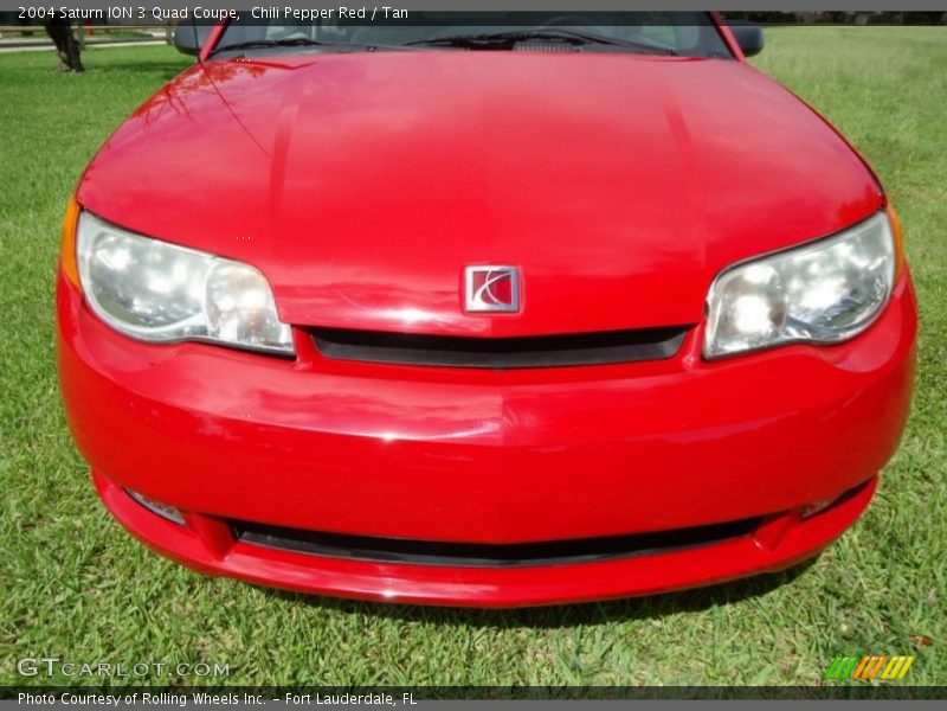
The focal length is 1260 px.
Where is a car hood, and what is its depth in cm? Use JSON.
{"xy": [481, 181], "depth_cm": 235.9}
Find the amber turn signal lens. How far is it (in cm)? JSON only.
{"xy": [70, 243], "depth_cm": 244.5}
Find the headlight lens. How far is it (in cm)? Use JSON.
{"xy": [174, 290], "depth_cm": 228.3}
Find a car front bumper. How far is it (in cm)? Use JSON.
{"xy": [489, 462], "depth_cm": 212.1}
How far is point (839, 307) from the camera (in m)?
2.337
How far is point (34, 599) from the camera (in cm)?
270.4
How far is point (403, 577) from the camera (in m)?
2.301
